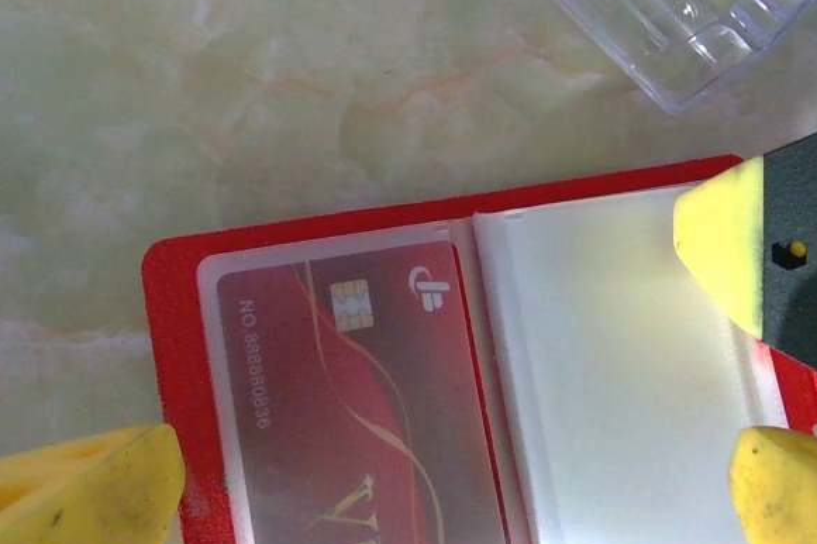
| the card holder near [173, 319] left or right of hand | left |
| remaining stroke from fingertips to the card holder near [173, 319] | 2.8 centimeters |
